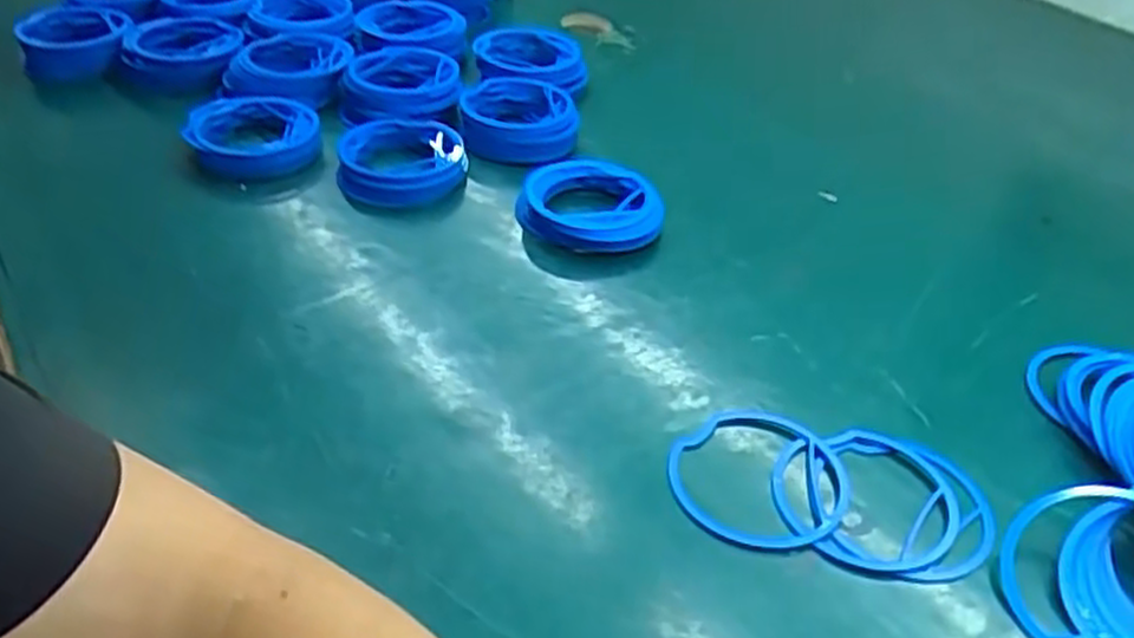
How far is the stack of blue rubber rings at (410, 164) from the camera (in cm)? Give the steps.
Edge pixels: (337, 166), (468, 166)
Physical size ≈ 10.0 cm
Size in pixels = 468 − 337 = 131 px
Focal length ≈ 900 px
Distance from the camera = focal length × physical size ÷ size in pixels = 900 × 10.0 ÷ 131 = 68.7 cm
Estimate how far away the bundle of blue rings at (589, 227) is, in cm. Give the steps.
Edge pixels: (515, 207), (665, 207)
Physical size ≈ 11.1 cm
Size in pixels = 665 − 515 = 150 px
Distance from the camera = focal length × physical size ÷ size in pixels = 900 × 11.1 ÷ 150 = 66.6 cm
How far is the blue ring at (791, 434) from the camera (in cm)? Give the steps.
Edge pixels: (667, 481), (848, 481)
Physical size ≈ 9.7 cm
Size in pixels = 848 − 667 = 181 px
Distance from the camera = focal length × physical size ÷ size in pixels = 900 × 9.7 ÷ 181 = 48.2 cm
